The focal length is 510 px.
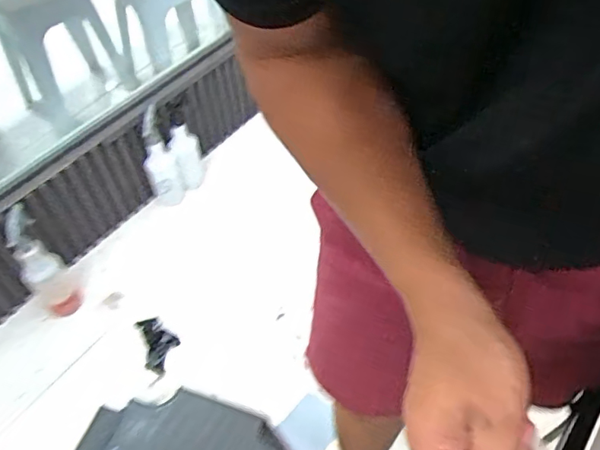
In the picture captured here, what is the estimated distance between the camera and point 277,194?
1.85 meters

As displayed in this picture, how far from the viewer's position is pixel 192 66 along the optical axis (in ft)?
4.64

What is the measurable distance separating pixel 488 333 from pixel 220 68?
135.6 centimetres

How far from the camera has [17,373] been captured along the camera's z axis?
47.55 inches

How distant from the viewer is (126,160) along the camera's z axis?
1343 mm

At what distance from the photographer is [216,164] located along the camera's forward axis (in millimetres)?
1697

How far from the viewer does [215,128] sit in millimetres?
1550

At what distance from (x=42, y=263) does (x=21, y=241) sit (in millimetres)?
100

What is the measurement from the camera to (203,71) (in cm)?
144.0

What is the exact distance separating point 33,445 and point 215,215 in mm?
825

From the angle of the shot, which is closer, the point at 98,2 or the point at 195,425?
the point at 195,425

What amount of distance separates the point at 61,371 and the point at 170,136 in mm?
663

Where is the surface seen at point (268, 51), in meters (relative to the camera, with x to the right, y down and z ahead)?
(-0.021, -0.115, 0.335)

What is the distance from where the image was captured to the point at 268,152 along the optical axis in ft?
6.08

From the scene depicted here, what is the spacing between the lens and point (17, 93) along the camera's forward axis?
1.90 meters

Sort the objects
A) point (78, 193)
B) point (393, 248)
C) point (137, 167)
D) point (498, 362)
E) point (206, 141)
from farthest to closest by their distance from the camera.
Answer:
point (206, 141), point (137, 167), point (78, 193), point (393, 248), point (498, 362)

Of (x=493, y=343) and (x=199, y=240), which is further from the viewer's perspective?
(x=199, y=240)

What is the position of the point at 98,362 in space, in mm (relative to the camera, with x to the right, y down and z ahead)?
(-521, 356, 1296)

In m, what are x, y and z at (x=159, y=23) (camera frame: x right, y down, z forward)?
(-0.441, -0.633, 1.578)

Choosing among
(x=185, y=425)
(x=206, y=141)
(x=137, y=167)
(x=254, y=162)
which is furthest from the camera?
(x=254, y=162)

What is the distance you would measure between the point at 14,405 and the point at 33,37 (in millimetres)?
992

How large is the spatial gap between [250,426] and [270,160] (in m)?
1.24

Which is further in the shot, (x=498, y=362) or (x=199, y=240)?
(x=199, y=240)
